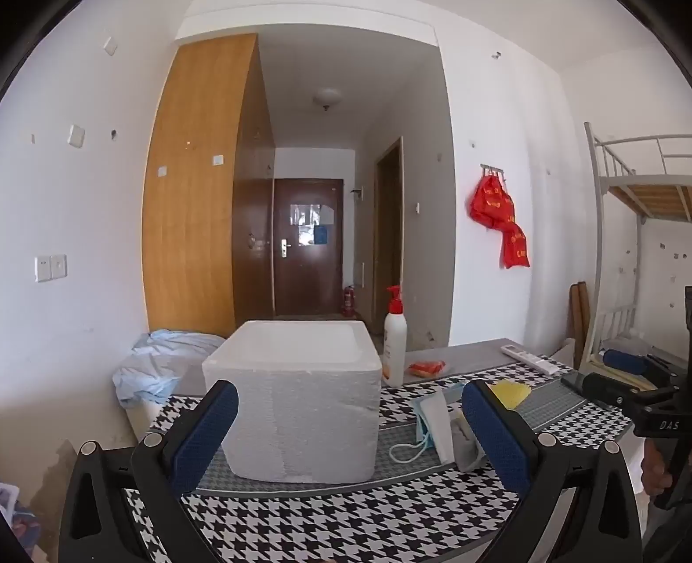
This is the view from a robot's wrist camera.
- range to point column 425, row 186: 182 cm
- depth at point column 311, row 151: 378 cm
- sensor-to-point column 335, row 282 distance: 408 cm
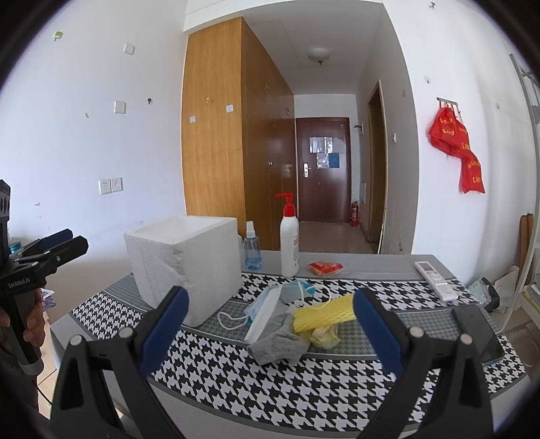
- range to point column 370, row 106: 219 cm
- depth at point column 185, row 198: 173 cm
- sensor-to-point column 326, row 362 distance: 24 cm
